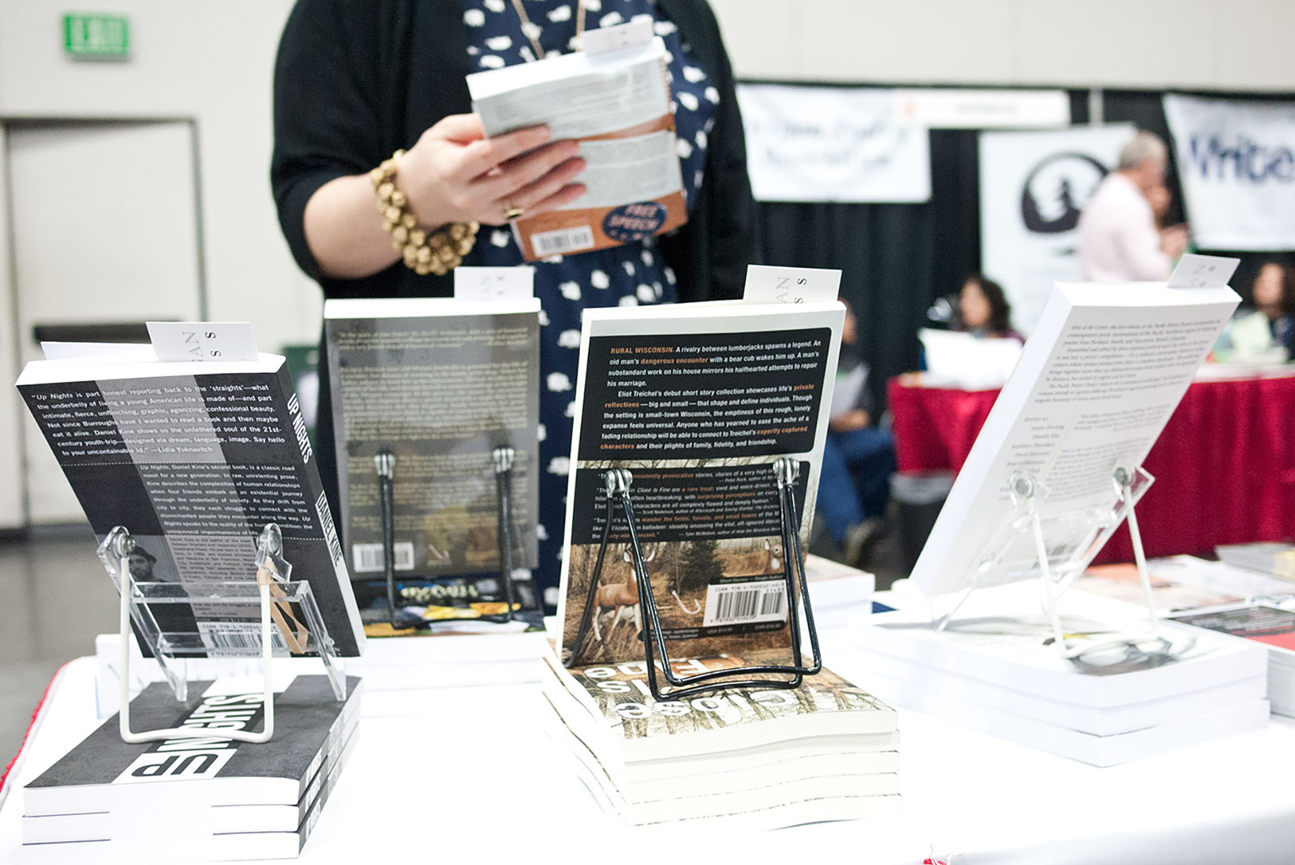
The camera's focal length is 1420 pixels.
Q: Tell me if the gold beaded bracelet located at (415, 237) is farther away than the black wire book stand located at (651, 613). Write 1 for yes and 0 for no.
A: 1
Q: Give me the range from the camera to the white bookmark card located at (202, 341). Give it in mm.
A: 699 mm.
Q: At what distance from the camera does the white book stand located at (202, 645) appear? Give it in mm.
A: 783 mm.
Q: Depth of the black and white book cover located at (197, 481) from the viewer? Give it in mm.
A: 730 mm.
Q: Does the surface at (529, 251) appear closer to the camera than the surface at (611, 435) in this picture? Write 1 for yes and 0 for no.
A: 0
Q: Estimate depth: the surface at (986, 460). Give it in mm.
A: 803 mm.
Q: The surface at (1103, 331) — depth? Give it in mm.
A: 785 mm.
